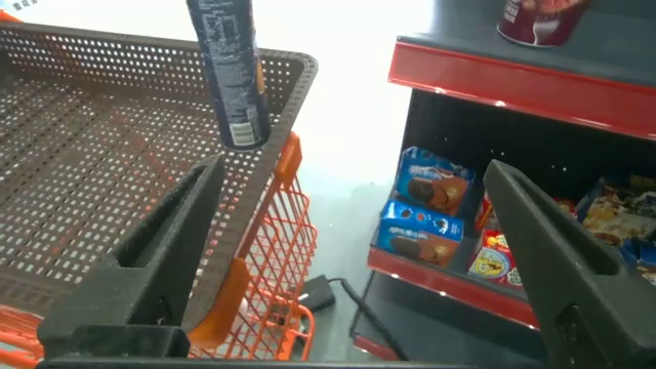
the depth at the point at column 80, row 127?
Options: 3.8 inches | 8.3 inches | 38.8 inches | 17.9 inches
17.9 inches

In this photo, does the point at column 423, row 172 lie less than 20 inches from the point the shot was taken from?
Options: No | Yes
No

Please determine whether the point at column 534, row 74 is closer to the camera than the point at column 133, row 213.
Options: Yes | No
Yes

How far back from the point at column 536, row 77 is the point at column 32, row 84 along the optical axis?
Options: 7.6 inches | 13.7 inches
7.6 inches

